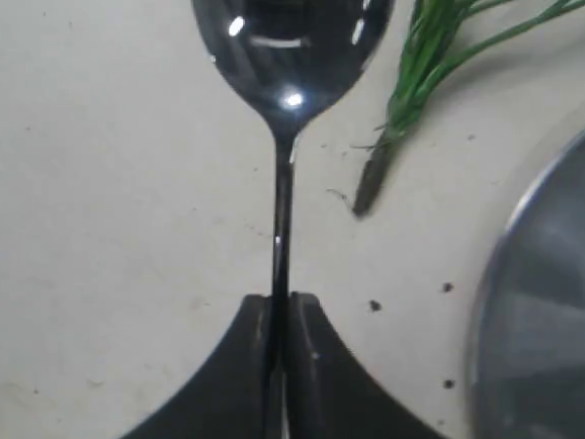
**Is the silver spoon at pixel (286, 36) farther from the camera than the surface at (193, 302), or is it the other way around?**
The surface at (193, 302).

